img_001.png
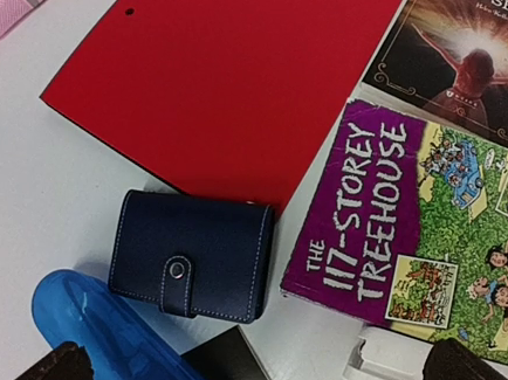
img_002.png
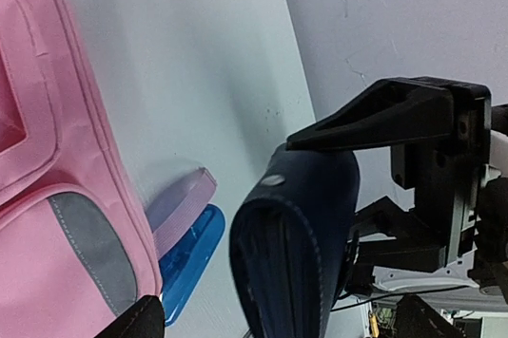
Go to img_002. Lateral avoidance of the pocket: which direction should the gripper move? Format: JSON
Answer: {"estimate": "right"}
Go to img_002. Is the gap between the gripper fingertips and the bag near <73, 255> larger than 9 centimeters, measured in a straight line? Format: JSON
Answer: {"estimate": true}
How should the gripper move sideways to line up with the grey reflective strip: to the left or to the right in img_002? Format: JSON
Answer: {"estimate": "left"}
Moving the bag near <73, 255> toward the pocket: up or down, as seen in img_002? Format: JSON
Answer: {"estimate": "up"}
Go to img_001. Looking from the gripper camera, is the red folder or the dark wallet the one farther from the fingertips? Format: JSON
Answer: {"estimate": "red folder"}
